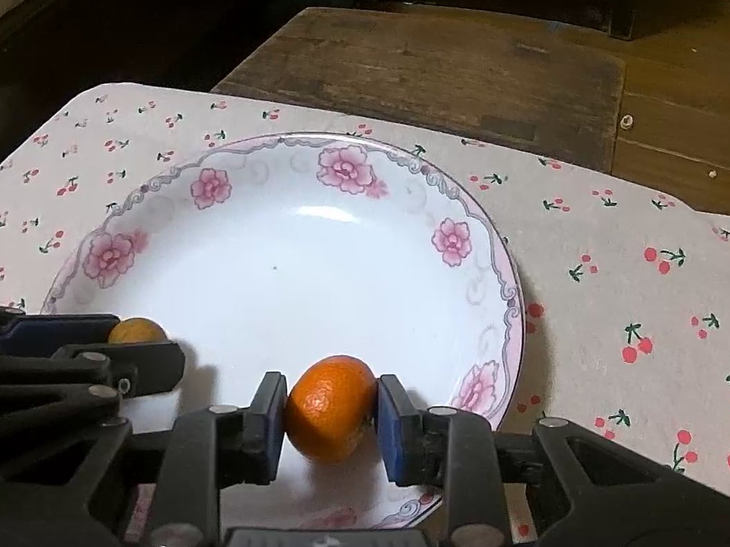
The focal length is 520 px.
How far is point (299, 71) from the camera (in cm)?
35.7
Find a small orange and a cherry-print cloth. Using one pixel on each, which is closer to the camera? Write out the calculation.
Small orange: pixel (330, 402), depth ≈ 13.1 cm
Cherry-print cloth: pixel (713, 342), depth ≈ 16.5 cm
Depths: 13.1 < 16.5
Closer: small orange
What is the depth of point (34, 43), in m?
0.386
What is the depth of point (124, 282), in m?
0.222
